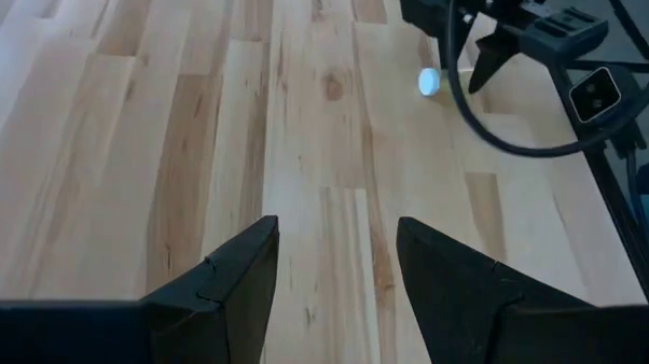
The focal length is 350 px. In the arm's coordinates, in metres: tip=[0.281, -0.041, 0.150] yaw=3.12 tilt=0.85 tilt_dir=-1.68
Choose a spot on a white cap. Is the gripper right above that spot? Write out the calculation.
White cap: at (429, 78)
Where the gripper would land: (305, 308)
Offset right in the picture: about 0.122 m
Offset up in the picture: about 0.214 m
Picture right, in the arm's axes = (cos(yaw), sin(yaw)) = (cos(3.12), sin(3.12)) = (-1.000, 0.022)
Picture up, in the arm's axes = (-sin(yaw), cos(yaw)) = (-0.022, -1.000)
Move = offset right * picture right + offset up * picture up = 0.122 * (-1.000, 0.022) + 0.214 * (-0.022, -1.000) = (-0.127, -0.211) m
Goal = tip + move = (0.281, -0.041) + (-0.127, -0.211) = (0.154, -0.252) m
Distance to move = sqrt((-0.127)^2 + (-0.211)^2) = 0.246 m
Lined up (within 0.02 m)? 0.246 >= 0.02, so no
